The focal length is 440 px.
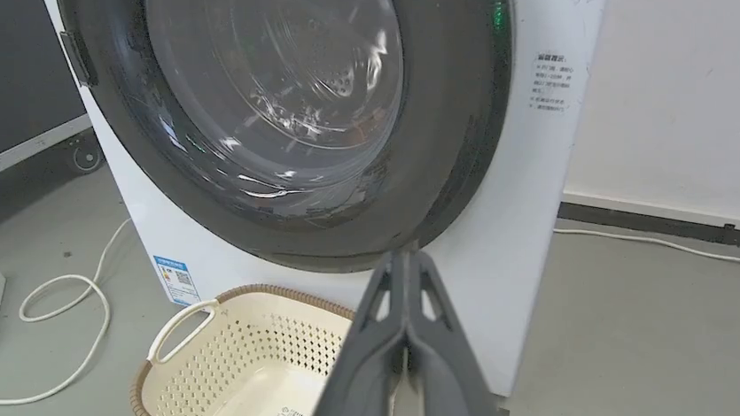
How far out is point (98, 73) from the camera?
0.521m

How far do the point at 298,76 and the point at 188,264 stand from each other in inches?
15.08

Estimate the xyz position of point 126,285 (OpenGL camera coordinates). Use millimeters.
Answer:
(-500, -160, -903)

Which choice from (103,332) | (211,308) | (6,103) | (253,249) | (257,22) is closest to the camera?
(257,22)

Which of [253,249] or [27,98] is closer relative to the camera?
[253,249]

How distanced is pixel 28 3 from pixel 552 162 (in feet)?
4.239

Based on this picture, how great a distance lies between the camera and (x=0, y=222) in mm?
1154

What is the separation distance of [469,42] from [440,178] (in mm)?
118

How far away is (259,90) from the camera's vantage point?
0.533 meters

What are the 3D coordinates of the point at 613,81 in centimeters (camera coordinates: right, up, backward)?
(47.3, 24.6, -83.0)

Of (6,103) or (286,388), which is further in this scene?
(6,103)

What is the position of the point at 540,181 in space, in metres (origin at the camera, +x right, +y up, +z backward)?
(0.162, 0.026, -0.408)

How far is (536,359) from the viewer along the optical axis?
0.685m

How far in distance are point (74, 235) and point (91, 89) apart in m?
0.697

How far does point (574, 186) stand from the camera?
0.963 m

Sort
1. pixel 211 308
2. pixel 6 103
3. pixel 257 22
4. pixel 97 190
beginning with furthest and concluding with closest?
pixel 97 190
pixel 6 103
pixel 211 308
pixel 257 22

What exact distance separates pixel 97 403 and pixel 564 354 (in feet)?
2.461

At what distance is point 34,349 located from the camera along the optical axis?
772 millimetres

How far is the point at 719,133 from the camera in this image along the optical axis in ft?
2.601

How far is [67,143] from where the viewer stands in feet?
4.214

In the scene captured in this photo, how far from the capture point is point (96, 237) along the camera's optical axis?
3.494 ft

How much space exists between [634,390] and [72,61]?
2.869ft

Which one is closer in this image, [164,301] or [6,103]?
[164,301]
